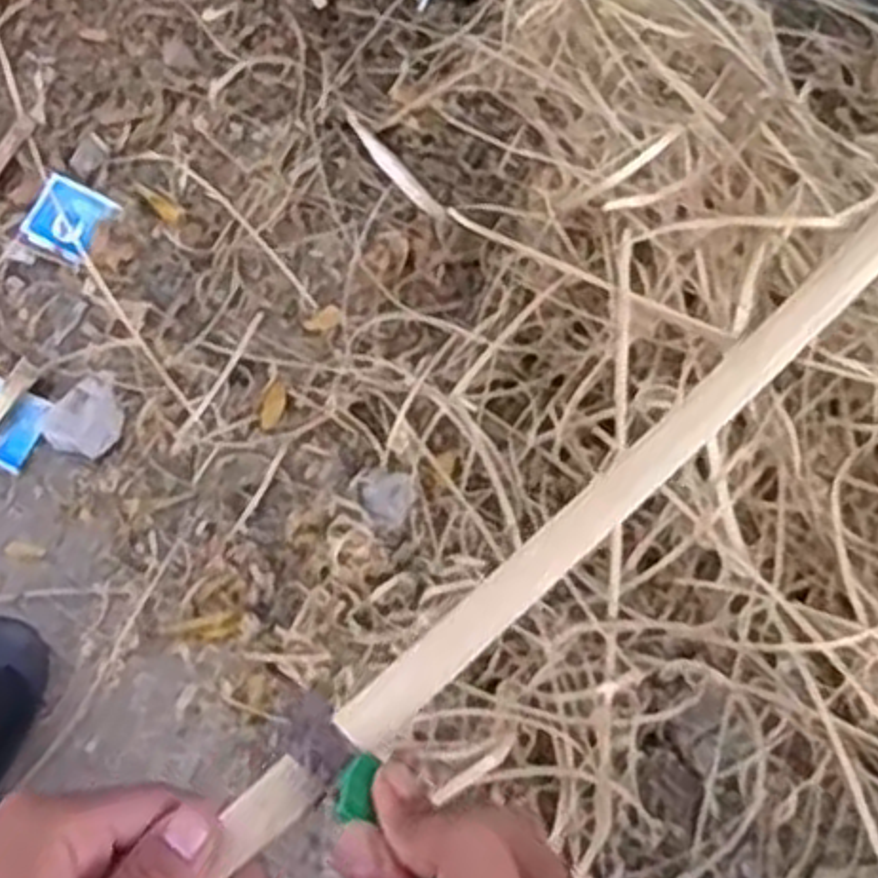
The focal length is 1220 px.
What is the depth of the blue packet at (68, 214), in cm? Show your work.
Endpoints: (80, 182), (38, 255)
True size ≈ 6.7 cm
Size in pixels = √((80 − 38)² + (255 − 182)²) = 84 px
Distance = focal length × true size ÷ size in pixels = 1220 × 6.7 ÷ 84 = 97.3 cm
